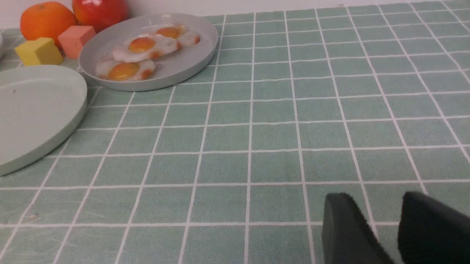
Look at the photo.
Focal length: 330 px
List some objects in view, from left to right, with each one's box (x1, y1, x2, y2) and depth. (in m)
- white plate: [0, 65, 87, 175], 0.411 m
- yellow cube: [15, 37, 63, 66], 0.461 m
- orange fruit: [20, 1, 78, 49], 0.476 m
- pink cube: [58, 26, 96, 59], 0.478 m
- gray plate: [79, 13, 218, 91], 0.447 m
- fried egg: [95, 54, 156, 81], 0.453 m
- fried egg: [112, 34, 181, 63], 0.464 m
- fried egg: [156, 24, 200, 48], 0.498 m

